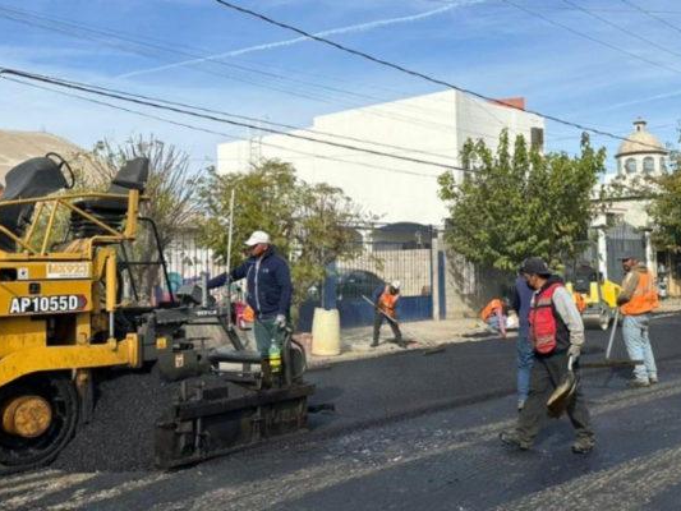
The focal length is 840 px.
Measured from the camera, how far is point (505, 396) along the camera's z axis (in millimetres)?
9184

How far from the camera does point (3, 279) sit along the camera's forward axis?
6182 millimetres

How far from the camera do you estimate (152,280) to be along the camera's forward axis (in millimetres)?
13890

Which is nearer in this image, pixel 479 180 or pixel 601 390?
pixel 601 390

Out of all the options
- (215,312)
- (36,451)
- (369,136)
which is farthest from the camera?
(369,136)

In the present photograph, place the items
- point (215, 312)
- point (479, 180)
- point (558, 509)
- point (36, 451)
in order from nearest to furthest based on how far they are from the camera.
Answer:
point (558, 509)
point (36, 451)
point (215, 312)
point (479, 180)

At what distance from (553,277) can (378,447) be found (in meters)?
2.04

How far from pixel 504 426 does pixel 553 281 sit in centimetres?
153

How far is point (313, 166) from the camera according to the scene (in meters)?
39.3

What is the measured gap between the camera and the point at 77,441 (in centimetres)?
662

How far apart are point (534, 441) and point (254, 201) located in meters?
8.41

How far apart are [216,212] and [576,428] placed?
977 cm

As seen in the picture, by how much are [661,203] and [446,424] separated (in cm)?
2450

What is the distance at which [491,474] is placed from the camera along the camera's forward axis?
5788mm

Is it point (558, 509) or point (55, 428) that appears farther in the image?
point (55, 428)

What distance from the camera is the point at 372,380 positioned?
1098 centimetres

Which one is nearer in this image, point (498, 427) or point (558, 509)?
point (558, 509)

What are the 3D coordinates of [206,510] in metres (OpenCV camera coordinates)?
(-0.81, 1.55, 5.21)

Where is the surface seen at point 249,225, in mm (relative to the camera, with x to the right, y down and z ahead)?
(-1513, -504, 14267)

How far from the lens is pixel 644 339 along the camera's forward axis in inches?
373

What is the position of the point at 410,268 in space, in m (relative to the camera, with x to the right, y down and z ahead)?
(1.79, 0.34, 21.36)

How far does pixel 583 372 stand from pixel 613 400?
6.78 ft

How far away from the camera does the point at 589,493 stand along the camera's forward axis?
522 centimetres
